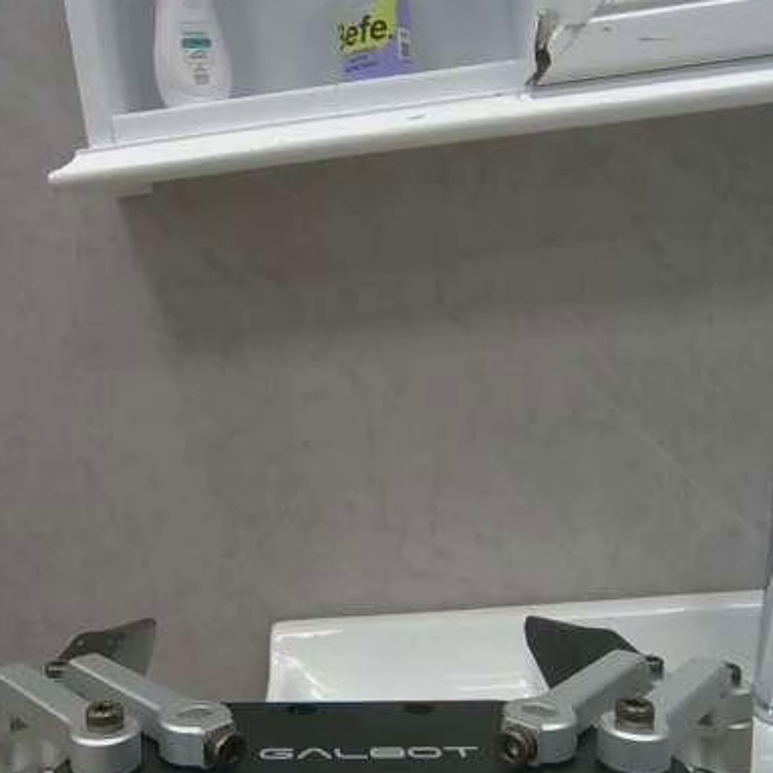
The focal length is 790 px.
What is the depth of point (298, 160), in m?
0.467
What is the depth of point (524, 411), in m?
0.618
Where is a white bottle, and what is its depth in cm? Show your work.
Location: (192, 63)
Opposite edges: (155, 33), (219, 26)
Apparent span = sqrt((219 - 155)**2 + (33 - 26)**2) = 64 px
Actual span ~ 4.1 cm
Distance = focal length * actual span / apparent span = 790 * 4.1 / 64 = 50.6 cm
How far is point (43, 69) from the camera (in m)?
0.585
